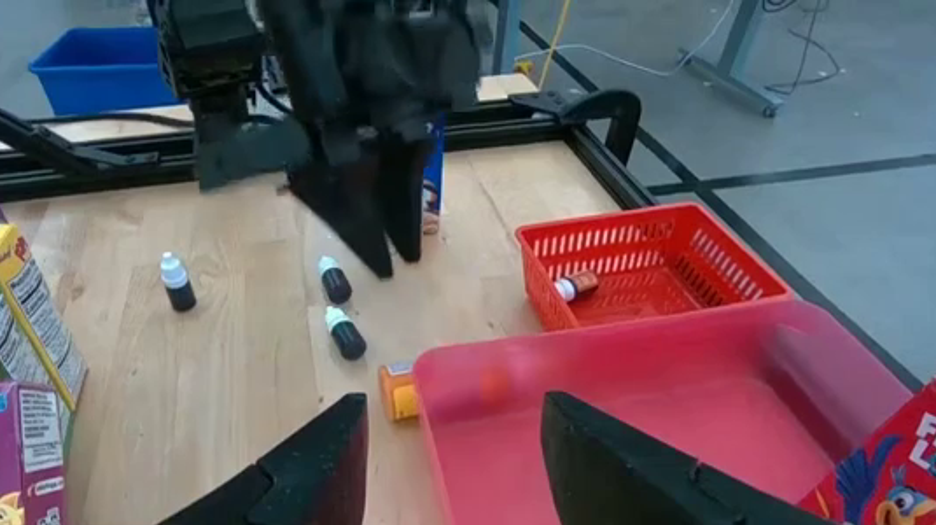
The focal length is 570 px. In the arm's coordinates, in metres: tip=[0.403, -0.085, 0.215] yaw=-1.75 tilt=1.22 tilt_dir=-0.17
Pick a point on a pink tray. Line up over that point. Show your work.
Pink tray: at (751, 384)
Going straight down, the gripper lands: below the picture
Gap right in the picture ≈ 0.220 m
Gap up in the picture ≈ 0.186 m
Picture right, in the arm's axes = (cos(yaw), sin(yaw)) = (cos(-1.75), sin(-1.75)) = (-0.178, -0.984)
Picture up, in the arm's axes = (-sin(yaw), cos(yaw)) = (0.984, -0.178)
Move = gap right × picture right + gap up × picture up = 0.220 × (-0.178, -0.984) + 0.186 × (0.984, -0.178) = (0.144, -0.250) m
Target = tip + move = (0.403, -0.085) + (0.144, -0.250) = (0.547, -0.335) m
Length of the move = √(0.144² + (-0.250)²) = 0.289 m
Lined up before moving (within 0.02 m)? 0.289 ≥ 0.02, so no
